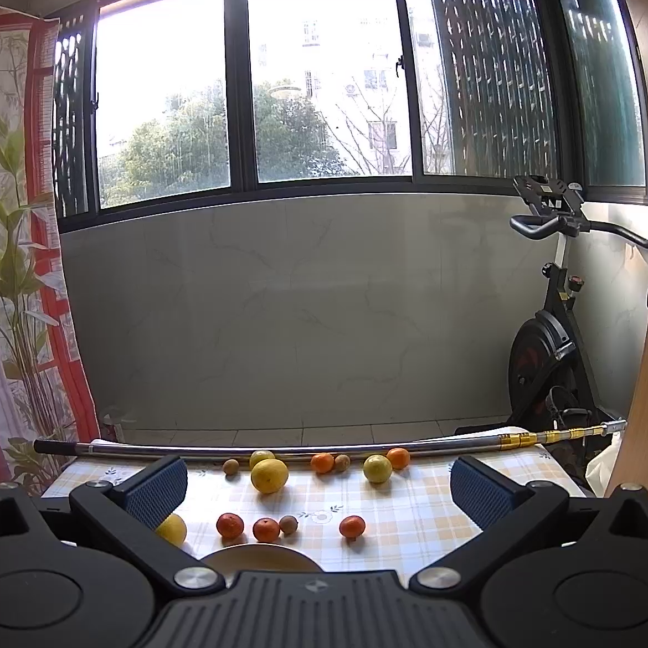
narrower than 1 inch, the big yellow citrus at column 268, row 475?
no

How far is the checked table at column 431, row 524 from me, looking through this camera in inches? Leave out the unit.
21.5

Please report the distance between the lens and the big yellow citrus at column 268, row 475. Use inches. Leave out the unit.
24.7

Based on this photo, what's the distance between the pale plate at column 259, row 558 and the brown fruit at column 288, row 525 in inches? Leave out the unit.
2.9

